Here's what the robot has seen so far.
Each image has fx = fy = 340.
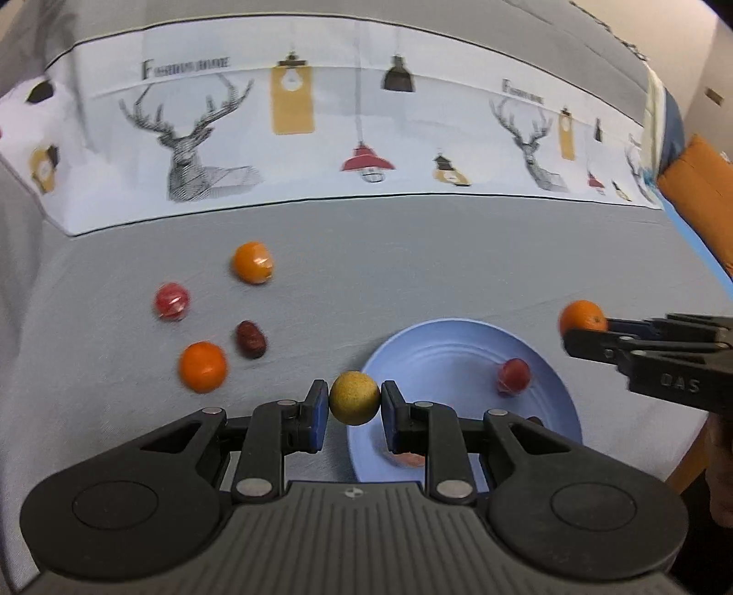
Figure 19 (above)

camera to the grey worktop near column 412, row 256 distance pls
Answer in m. 0.366
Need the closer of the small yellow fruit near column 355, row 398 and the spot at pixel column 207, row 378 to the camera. small yellow fruit near column 355, row 398
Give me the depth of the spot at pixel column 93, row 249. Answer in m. 0.292
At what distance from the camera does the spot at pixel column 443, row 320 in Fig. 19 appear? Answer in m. 0.278
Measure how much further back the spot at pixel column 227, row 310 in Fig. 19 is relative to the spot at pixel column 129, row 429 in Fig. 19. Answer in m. 0.087
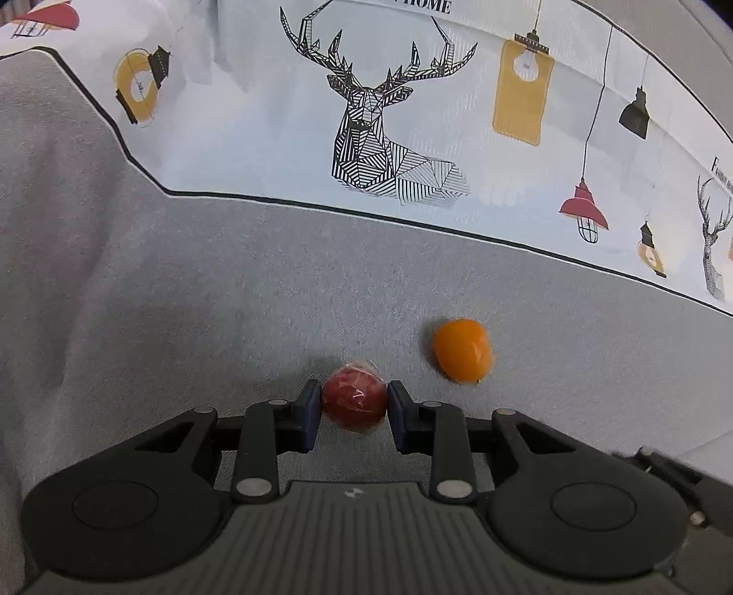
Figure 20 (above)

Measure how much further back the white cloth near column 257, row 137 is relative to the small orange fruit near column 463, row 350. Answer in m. 0.074
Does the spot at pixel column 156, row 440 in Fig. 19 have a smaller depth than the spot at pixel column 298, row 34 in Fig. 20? yes
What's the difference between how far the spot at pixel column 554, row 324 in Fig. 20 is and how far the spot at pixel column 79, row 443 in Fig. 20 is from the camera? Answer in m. 0.104
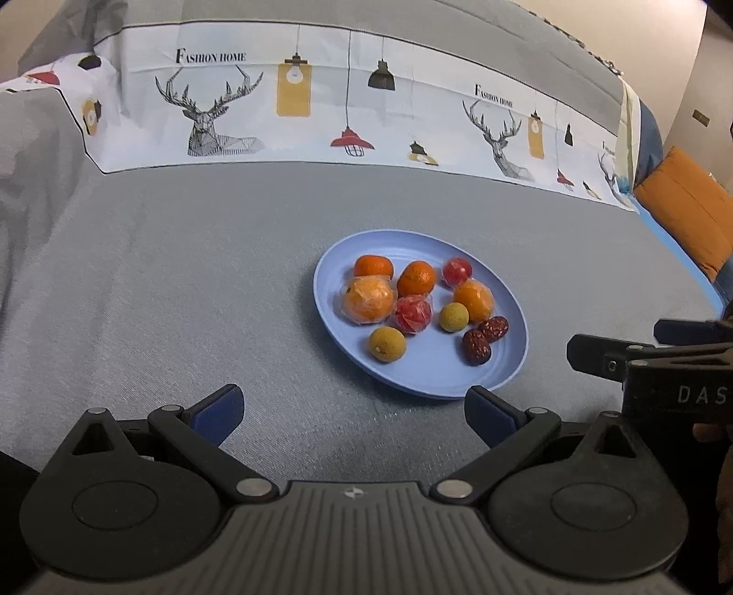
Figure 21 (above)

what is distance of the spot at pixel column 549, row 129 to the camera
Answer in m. 0.728
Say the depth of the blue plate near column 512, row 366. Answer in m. 0.262
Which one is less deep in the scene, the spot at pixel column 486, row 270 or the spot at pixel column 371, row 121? spot at pixel column 486, row 270
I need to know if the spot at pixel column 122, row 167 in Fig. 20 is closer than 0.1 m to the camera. no
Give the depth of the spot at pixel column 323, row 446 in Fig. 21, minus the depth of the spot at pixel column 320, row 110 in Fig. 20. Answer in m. -0.070
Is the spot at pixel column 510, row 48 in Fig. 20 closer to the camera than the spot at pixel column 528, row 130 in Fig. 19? yes
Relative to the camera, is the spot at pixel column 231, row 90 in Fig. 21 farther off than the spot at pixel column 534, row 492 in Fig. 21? yes
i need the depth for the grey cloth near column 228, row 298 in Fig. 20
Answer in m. 0.205
